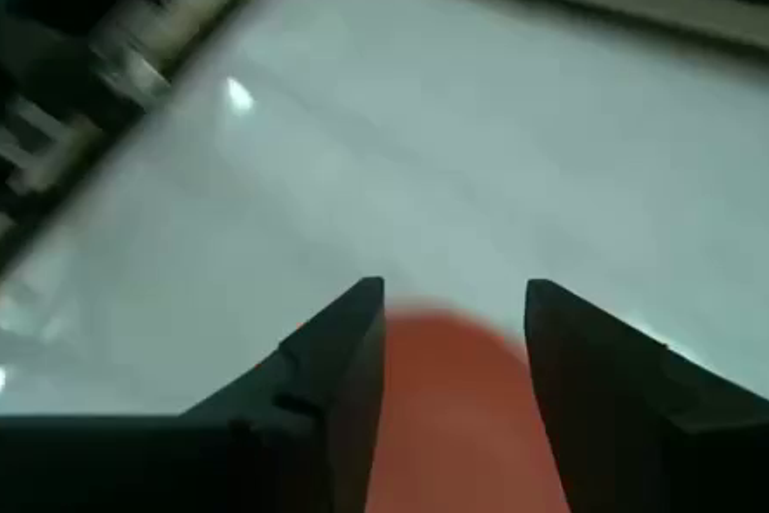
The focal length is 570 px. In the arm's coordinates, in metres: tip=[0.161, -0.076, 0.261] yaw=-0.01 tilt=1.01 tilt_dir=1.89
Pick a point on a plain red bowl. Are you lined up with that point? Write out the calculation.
Plain red bowl: pixel (447, 411)
Where the gripper would land if lowered straight down: (626, 470)
Gap right in the image: about -0.068 m
Gap up in the image: about 0.020 m
Image right, in the arm's axes = (cos(yaw), sin(yaw)) = (cos(-0.01), sin(-0.01)) = (1.000, -0.010)
Image up, in the arm's axes = (-sin(yaw), cos(yaw)) = (0.010, 1.000)
Move = gap right * image right + gap up * image up = -0.068 * (1.000, -0.010) + 0.020 * (0.010, 1.000) = (-0.068, 0.021) m
Goal = tip + move = (0.161, -0.076) + (-0.068, 0.021) = (0.093, -0.055) m
Length of the move = sqrt((-0.068)^2 + 0.021^2) = 0.071 m
Lined up (within 0.02 m)? 0.071 >= 0.02, so no
